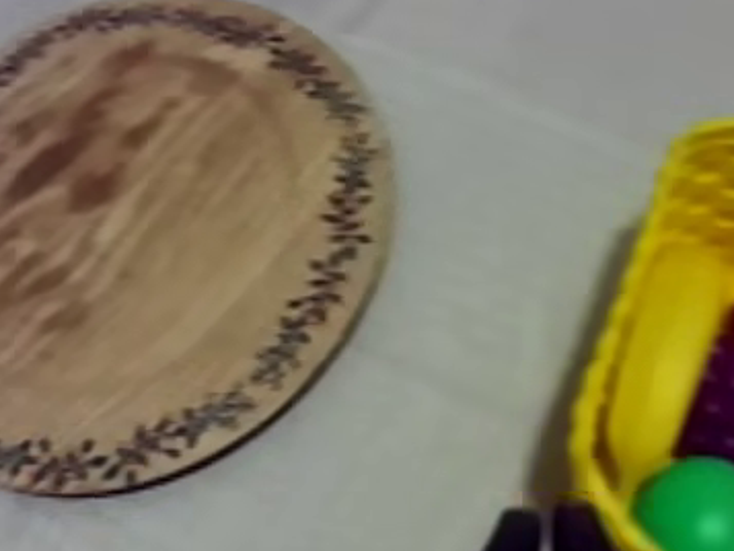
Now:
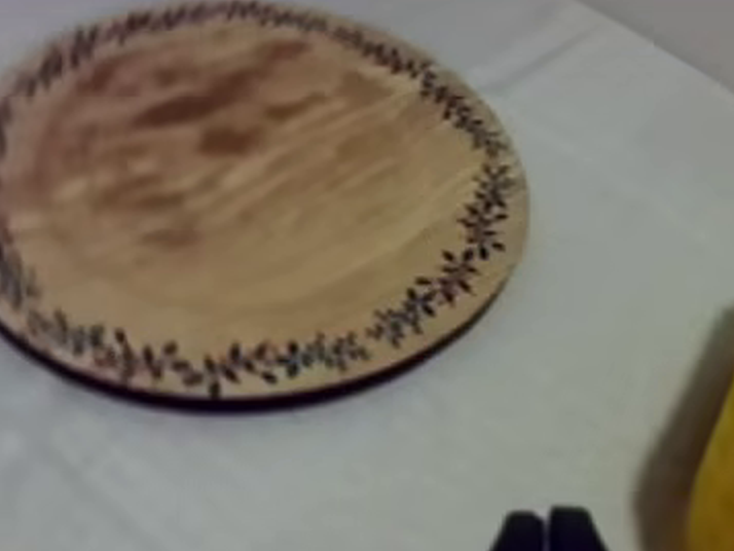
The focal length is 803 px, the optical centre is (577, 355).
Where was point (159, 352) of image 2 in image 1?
[79, 453]
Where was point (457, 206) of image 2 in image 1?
[319, 199]
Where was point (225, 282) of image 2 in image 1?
[119, 357]
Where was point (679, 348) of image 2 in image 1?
[569, 296]
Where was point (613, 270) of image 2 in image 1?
[494, 220]
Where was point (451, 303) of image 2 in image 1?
[324, 321]
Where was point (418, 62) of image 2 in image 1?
[263, 26]
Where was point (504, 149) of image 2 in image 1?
[363, 110]
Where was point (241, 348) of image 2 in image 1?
[145, 429]
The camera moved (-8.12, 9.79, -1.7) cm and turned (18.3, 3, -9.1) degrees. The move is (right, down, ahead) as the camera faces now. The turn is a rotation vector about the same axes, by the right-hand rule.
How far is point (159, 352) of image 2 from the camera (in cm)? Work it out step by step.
Same point in image 1: (79, 453)
Lens distortion: too large to triangulate
Depth by eye ≈ 28.0 cm
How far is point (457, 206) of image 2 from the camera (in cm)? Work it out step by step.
Same point in image 1: (319, 199)
Lens distortion: too large to triangulate
Depth by eye ≈ 39.4 cm
